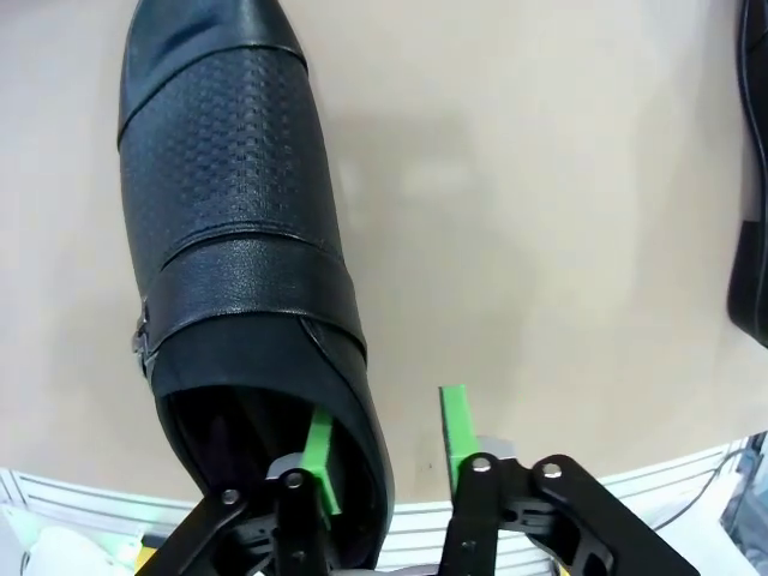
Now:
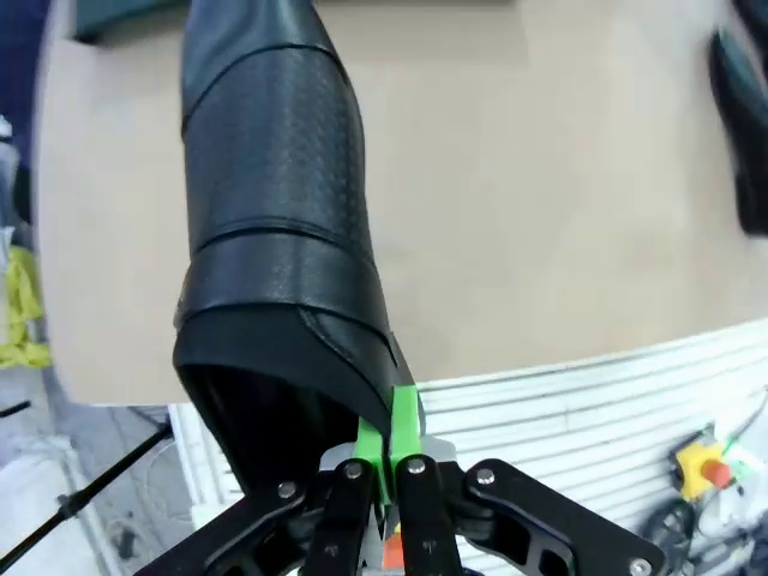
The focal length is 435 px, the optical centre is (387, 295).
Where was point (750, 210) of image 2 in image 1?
[757, 292]
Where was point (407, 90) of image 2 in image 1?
[56, 37]
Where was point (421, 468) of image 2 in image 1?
on the gripper
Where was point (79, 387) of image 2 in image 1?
out of view
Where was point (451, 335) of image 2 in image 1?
[122, 444]
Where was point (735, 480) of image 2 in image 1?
out of view
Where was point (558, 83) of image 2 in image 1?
out of view
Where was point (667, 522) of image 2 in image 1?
out of view
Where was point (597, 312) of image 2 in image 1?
hidden
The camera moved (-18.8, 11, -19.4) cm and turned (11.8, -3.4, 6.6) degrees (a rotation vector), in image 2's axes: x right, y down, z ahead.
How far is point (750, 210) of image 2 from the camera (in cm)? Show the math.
In image 1: (757, 292)
Lens distortion: too large to triangulate
Depth by eye ≈ 37.6 cm
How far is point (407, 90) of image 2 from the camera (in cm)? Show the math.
In image 1: (56, 37)
Lens distortion: too large to triangulate
Depth by eye ≈ 37.0 cm
